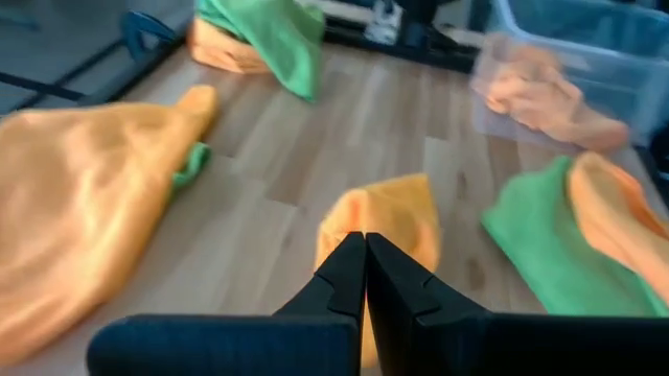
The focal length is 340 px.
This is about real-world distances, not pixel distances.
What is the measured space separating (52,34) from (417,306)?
290.5cm

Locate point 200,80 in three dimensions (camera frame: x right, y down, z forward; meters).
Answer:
(-0.202, -0.162, 0.498)

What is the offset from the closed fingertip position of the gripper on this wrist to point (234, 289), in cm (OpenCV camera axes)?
(-10.1, 6.9, 19.2)

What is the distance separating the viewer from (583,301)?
0.29m

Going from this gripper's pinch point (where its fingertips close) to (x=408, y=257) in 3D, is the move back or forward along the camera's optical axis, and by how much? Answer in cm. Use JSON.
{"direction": "back", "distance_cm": 2.5}

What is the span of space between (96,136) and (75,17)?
2725 millimetres

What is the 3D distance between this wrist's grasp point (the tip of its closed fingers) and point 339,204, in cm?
21.1

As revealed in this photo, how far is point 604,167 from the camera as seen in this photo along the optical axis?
1.212 feet

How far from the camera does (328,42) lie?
2.039ft

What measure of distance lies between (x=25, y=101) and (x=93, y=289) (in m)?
2.03

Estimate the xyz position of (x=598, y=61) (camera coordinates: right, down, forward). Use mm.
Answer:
(292, -145, 374)

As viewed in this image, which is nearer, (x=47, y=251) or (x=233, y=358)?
(x=233, y=358)

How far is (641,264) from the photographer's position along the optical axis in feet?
0.93

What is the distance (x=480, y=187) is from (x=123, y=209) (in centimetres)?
39.0

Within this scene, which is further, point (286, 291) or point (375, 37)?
point (375, 37)

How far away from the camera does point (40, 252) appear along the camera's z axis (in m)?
0.29

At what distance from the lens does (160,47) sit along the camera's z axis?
0.52m

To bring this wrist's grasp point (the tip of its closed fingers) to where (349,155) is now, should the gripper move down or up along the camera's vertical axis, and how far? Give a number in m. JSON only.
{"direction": "up", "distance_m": 0.065}

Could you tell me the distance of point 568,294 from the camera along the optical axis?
294 millimetres

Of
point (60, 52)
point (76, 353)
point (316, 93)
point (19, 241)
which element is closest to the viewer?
point (76, 353)

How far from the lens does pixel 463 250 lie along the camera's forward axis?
357mm

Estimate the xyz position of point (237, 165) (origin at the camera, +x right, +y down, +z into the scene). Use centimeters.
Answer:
(-11.6, -3.0, 39.8)

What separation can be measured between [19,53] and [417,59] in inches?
96.01

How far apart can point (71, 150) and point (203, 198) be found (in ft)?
0.44

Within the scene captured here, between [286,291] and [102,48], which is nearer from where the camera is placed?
[286,291]

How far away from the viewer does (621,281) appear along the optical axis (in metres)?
0.29

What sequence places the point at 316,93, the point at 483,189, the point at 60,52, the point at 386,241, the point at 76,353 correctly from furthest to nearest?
the point at 60,52 → the point at 316,93 → the point at 483,189 → the point at 76,353 → the point at 386,241
